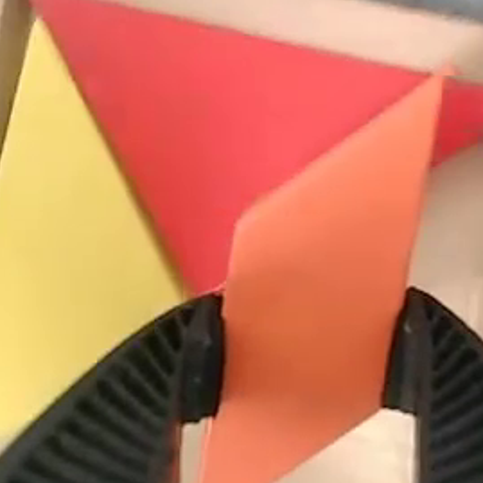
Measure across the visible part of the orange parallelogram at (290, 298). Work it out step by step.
Real span ≈ 2.5 cm
Edge pixels: (223, 285), (395, 319)
Span in pixels = √((395 − 223)² + (319 − 285)²) = 175 px
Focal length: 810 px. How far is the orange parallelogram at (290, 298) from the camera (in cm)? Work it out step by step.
Depth = focal length × real span ÷ span in pixels = 810 × 2.5 ÷ 175 = 11.6 cm
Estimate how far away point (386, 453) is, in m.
0.149
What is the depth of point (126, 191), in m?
0.151
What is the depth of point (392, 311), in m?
0.115
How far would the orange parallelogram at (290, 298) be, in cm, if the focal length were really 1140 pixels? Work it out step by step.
Depth = focal length × real span ÷ span in pixels = 1140 × 2.5 ÷ 175 = 16.3 cm
